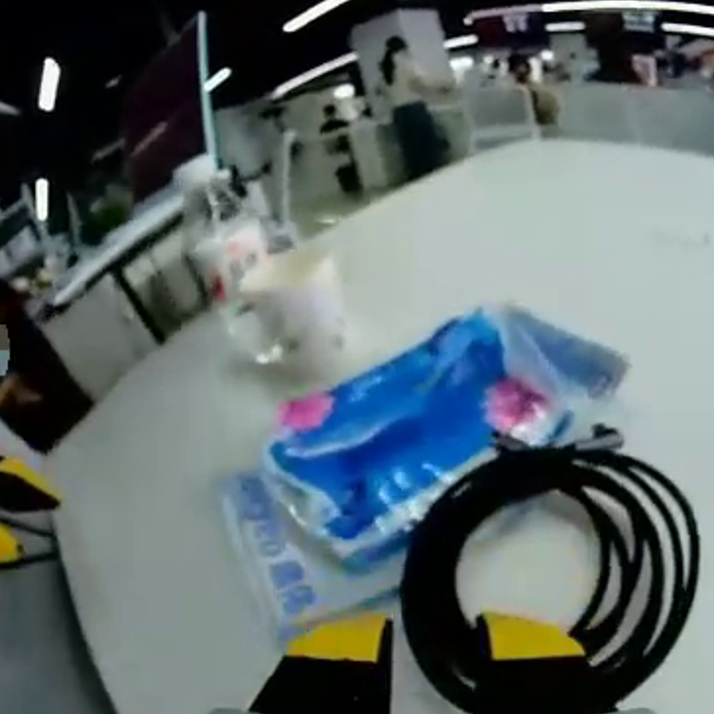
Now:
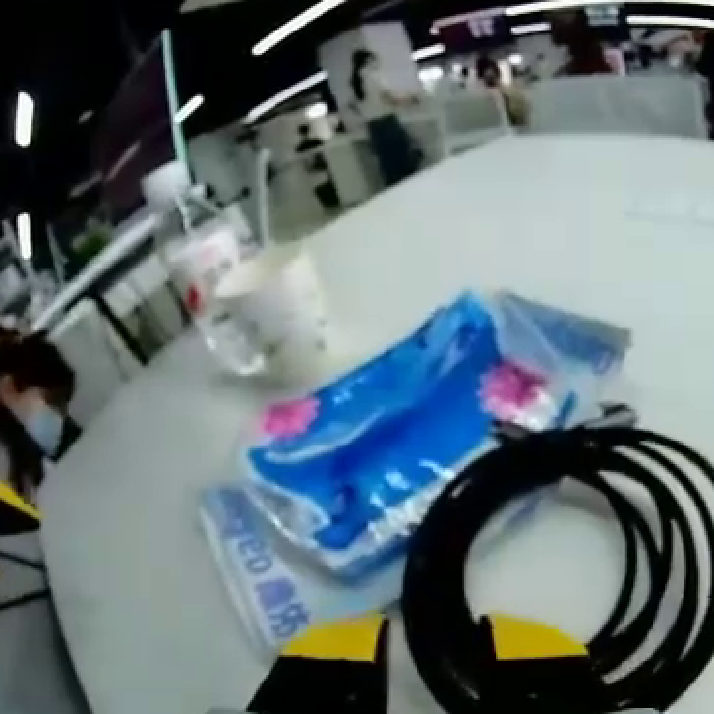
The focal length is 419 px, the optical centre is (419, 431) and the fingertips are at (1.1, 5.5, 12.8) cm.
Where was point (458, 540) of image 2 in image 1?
[454, 539]
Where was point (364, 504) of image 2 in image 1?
[373, 500]
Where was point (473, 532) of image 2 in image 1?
[466, 534]
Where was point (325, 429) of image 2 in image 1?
[340, 428]
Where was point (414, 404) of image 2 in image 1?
[424, 411]
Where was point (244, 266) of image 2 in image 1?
[269, 261]
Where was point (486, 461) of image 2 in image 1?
[485, 469]
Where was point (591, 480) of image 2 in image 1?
[576, 495]
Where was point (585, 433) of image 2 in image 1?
[574, 453]
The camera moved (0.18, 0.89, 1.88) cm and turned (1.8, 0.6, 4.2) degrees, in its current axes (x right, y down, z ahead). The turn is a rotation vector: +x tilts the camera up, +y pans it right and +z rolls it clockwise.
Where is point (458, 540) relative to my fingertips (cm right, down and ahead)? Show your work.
Match in image 1: (454, 539)
Lens distortion: small
Corrected for the turn = (454, 539) rotated by (-1.8, -0.6, -4.2) degrees = (458, 550)
Shift in y = 550 - 540 = 10 px
Pixels from centre = 550 - 431 = 119 px
Depth = (focal length · move down - pixels from centre · move ahead) / shift = (419 · 0.89 - 119 · 1.88) / 10 = (372.91 - 223.72) / 10 = 149.19 / 10 = 14.9 cm
Right of the camera = (x - centre x) · depth / focal length = (458 - 419) · 14.9 / 419 = 1.4 cm
Down from the camera = (y - centre y) · depth / focal length = (540 - 431) · 14.9 / 419 = 3.9 cm
Offset = (right, down, depth) - fingertips = (1.4, 3.9, 14.9) - (1.1, 5.5, 12.8) = (0.3, -1.6, 2.1) cm
Between the fingers? no
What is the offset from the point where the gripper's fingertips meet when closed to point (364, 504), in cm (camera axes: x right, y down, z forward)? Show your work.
Match in image 1: (373, 500)
Lens distortion: small
Corrected for the turn = (373, 500) rotated by (-1.8, -0.6, -4.2) degrees = (374, 517)
Shift in y = 517 - 504 = 13 px
Pixels from centre = 517 - 431 = 86 px
Depth = (focal length · move down - pixels from centre · move ahead) / shift = (419 · 0.89 - 86 · 1.88) / 13 = (372.91 - 161.68) / 13 = 211.23 / 13 = 16.2 cm
Right of the camera = (x - centre x) · depth / focal length = (364 - 419) · 16.2 / 419 = -2.1 cm
Down from the camera = (y - centre y) · depth / focal length = (504 - 431) · 16.2 / 419 = 2.8 cm
Offset = (right, down, depth) - fingertips = (-2.1, 2.8, 16.2) - (1.1, 5.5, 12.8) = (-3.2, -2.7, 3.4) cm
Between the fingers? no
